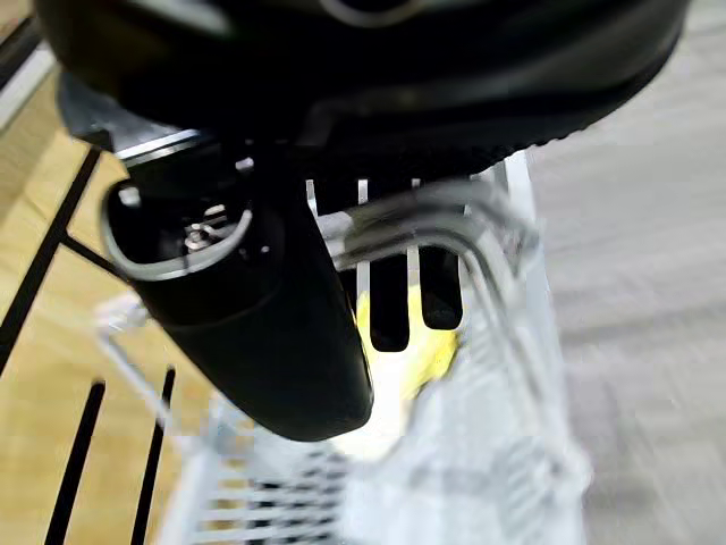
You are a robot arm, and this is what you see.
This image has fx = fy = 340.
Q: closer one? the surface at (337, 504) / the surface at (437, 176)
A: The surface at (437, 176)
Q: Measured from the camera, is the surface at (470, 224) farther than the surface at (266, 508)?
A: Nope
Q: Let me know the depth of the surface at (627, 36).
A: 4.3 cm
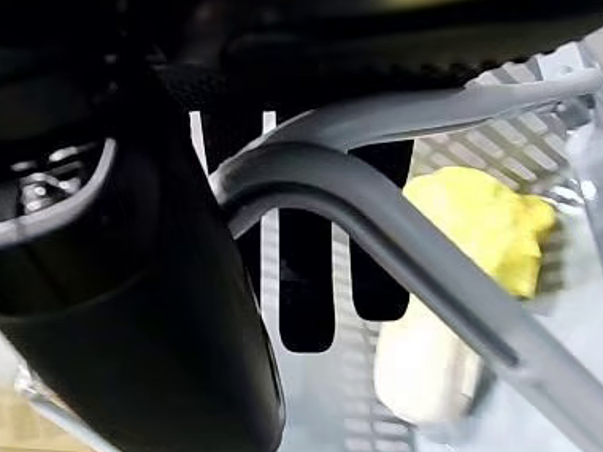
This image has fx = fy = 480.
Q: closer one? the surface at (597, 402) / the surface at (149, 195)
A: The surface at (149, 195)
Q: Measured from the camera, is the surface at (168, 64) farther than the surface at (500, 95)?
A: Nope
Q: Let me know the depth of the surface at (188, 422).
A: 7.2 cm
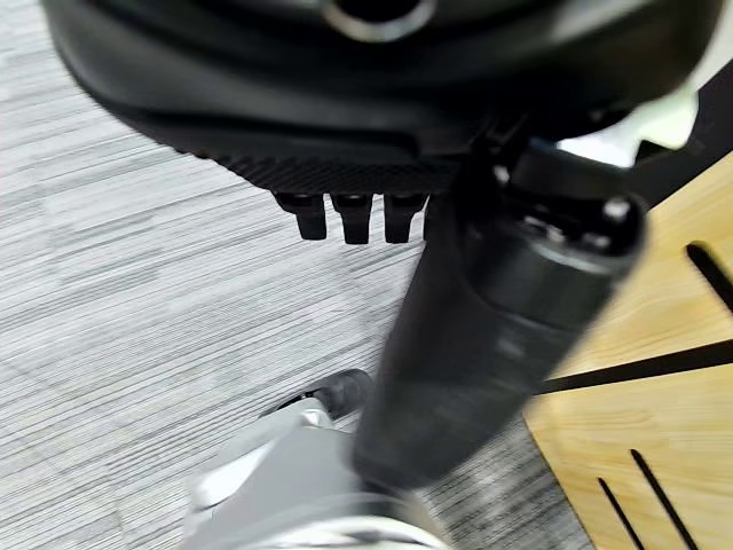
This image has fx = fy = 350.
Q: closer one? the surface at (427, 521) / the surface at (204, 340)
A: The surface at (427, 521)
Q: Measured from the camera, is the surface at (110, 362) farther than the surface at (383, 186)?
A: Yep
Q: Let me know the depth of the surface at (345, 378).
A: 59.0 cm
